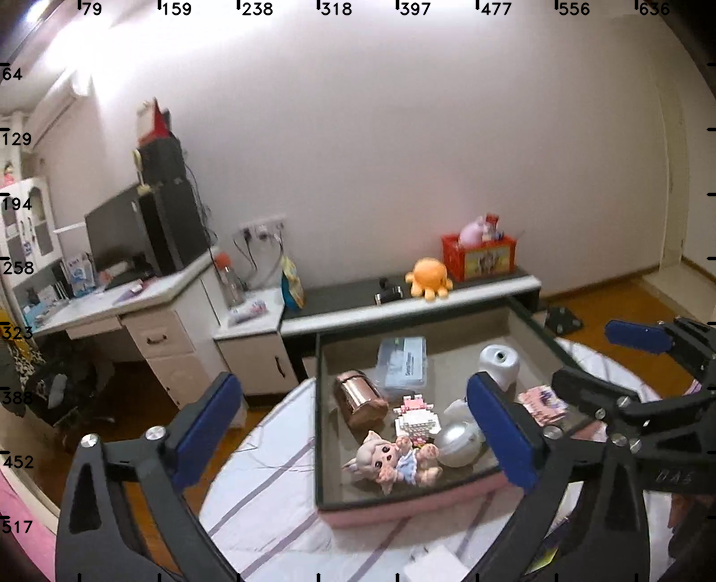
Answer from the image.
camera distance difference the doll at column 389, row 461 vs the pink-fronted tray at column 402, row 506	3.7 centimeters
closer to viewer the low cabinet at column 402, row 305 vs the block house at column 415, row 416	the block house
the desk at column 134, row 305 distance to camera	78.1 centimeters
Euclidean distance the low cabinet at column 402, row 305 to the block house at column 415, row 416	86.2 centimeters
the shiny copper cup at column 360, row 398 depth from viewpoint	25.9 centimeters
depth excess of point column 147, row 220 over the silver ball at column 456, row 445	65.3 centimeters
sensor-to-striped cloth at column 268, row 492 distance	21.0 centimeters
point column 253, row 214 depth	120.9 centimeters
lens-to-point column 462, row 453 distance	18.7 centimeters
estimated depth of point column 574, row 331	121.4 centimeters
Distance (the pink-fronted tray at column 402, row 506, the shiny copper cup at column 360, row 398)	11.8 centimeters
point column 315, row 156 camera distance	111.3 centimeters
